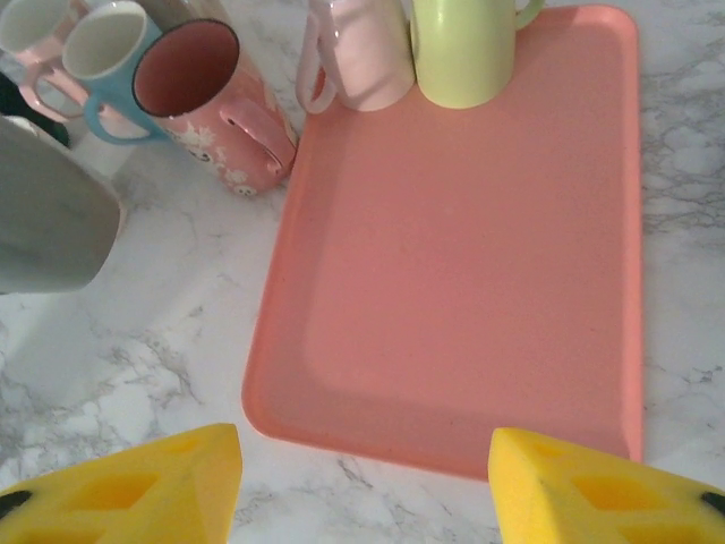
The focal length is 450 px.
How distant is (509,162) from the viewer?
351mm

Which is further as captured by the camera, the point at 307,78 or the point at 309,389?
the point at 307,78

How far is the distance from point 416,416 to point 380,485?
0.052m

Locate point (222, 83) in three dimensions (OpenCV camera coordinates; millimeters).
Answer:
(-116, -160, 370)

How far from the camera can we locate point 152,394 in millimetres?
367

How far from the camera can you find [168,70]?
1.127 feet

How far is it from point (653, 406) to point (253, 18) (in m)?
0.519

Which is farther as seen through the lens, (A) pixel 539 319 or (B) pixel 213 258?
(B) pixel 213 258

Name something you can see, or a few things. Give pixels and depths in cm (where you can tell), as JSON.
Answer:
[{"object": "pale pink mug", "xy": [360, 51], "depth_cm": 34.3}, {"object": "yellow-green mug", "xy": [462, 51], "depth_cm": 32.4}, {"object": "flowered pink mug", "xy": [204, 96]}, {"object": "salmon-pink rectangular tray", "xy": [476, 261], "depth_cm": 33.2}]

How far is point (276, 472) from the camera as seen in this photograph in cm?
32.1

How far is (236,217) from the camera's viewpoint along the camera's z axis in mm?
405

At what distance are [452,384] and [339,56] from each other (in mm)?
264

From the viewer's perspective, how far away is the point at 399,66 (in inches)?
14.47

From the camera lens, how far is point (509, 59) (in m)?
0.353

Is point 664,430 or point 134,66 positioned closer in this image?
point 664,430

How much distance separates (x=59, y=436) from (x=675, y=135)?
549 mm

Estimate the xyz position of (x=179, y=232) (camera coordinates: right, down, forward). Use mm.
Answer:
(-171, -40, 416)

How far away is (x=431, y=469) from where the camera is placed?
0.288 meters
